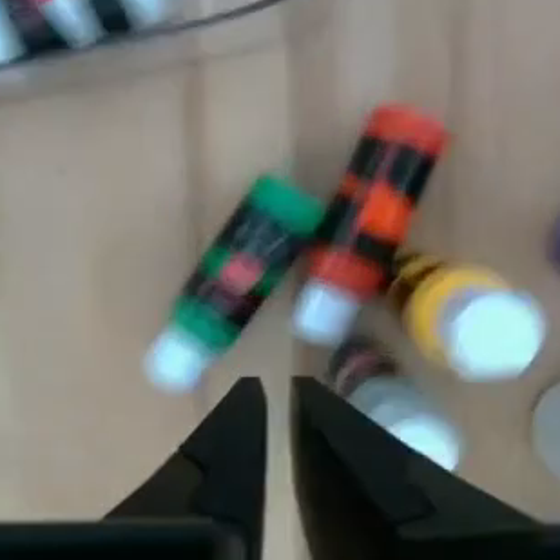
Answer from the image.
Question: If a vertical line is drawn on the image halfway between the green paint bottle at (258, 245) and the orange-and-black paint bottle at (363, 231), is the green paint bottle at (258, 245) to its left or right? Answer in JSON.
Answer: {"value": "left"}

Question: Pushing the green paint bottle at (258, 245) away from the orange-and-black paint bottle at (363, 231): left or right, camera view? Answer in JSON.
Answer: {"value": "left"}

